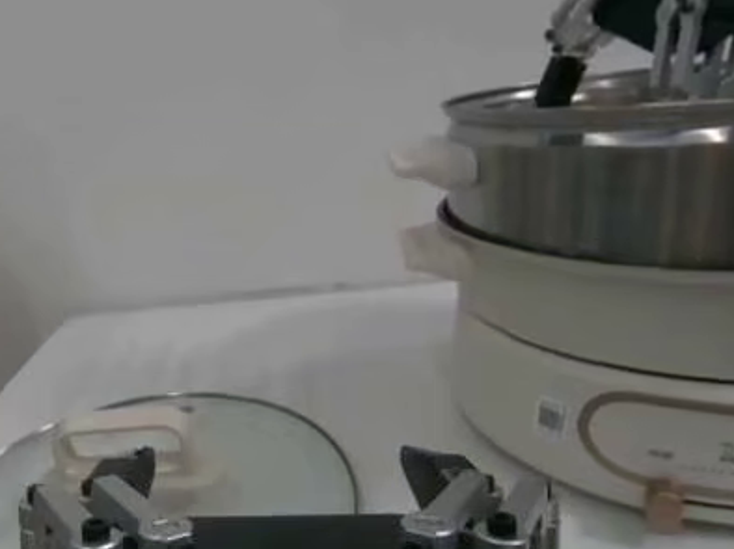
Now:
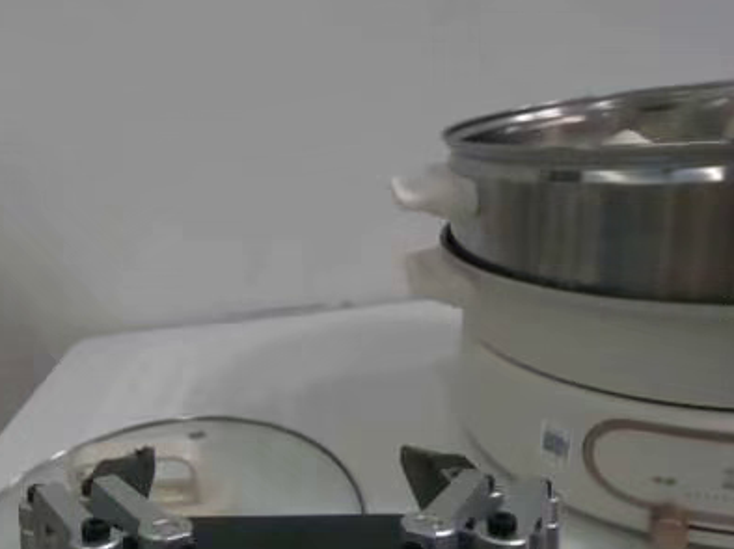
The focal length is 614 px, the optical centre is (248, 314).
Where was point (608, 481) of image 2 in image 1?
[603, 455]
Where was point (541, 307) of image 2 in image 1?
[539, 277]
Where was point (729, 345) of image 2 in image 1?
[730, 314]
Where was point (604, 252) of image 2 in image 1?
[605, 218]
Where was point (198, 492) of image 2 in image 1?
[188, 464]
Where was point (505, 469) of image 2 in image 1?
[498, 446]
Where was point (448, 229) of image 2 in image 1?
[446, 202]
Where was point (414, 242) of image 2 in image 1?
[413, 220]
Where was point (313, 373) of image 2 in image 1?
[306, 351]
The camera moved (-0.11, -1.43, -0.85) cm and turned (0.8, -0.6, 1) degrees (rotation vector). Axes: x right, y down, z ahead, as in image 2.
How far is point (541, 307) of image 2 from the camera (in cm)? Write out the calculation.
Same point in image 1: (539, 277)
Lens distortion: small
Corrected for the turn = (539, 277) rotated by (-0.8, 0.6, -1) degrees = (546, 280)
Shift in y = 280 − 307 = -27 px
Pixels from centre = 280 − 314 = -34 px
Depth = (focal length × move down − pixels from centre × move ahead) ÷ shift = (614 × (-1.43) − (-34) × (-0.85)) ÷ (-27) = (-878.02 − 28.9) ÷ (-27) = -906.92 ÷ (-27) = 33.6 cm
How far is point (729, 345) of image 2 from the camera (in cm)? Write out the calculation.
Same point in image 1: (730, 314)
Lens distortion: too large to triangulate
Depth ≈ 27.7 cm
